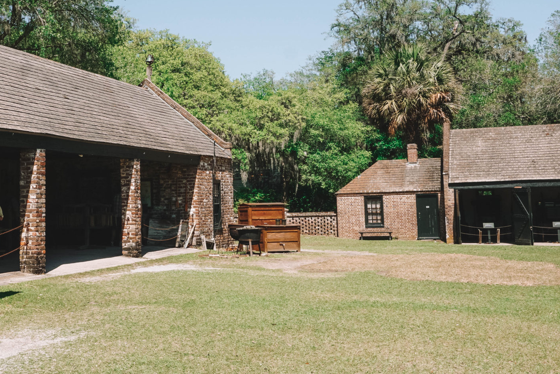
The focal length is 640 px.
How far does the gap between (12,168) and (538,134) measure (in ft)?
79.4

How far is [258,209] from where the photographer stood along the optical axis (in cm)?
2415

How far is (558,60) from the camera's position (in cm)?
3890

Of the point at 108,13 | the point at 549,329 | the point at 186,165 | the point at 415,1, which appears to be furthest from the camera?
the point at 415,1

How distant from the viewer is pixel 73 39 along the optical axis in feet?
112

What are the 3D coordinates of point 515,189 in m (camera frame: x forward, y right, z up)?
(30.48, 10.36, -0.05)

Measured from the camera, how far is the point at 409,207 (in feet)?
106

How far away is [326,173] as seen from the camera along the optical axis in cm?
3693

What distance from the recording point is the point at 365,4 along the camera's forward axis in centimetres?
5040

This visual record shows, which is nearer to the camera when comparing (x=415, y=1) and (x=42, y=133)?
(x=42, y=133)

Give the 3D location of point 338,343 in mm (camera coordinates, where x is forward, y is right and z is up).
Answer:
(8378, 702, -1920)

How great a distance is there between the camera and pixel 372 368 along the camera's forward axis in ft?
23.4

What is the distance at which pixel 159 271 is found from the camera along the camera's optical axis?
628 inches

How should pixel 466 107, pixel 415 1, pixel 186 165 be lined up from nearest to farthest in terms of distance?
pixel 186 165 < pixel 466 107 < pixel 415 1

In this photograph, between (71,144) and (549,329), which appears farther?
(71,144)

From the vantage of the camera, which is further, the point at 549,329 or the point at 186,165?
the point at 186,165

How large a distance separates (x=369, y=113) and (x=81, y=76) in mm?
22088

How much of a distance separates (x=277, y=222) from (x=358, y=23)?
30233 millimetres

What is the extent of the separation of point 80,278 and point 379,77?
28745mm

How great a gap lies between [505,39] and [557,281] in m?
37.7

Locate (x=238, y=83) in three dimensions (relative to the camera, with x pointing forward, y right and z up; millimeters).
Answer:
(45624, -2974, 7413)

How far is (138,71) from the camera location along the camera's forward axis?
4465cm

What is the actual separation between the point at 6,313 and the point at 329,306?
207 inches
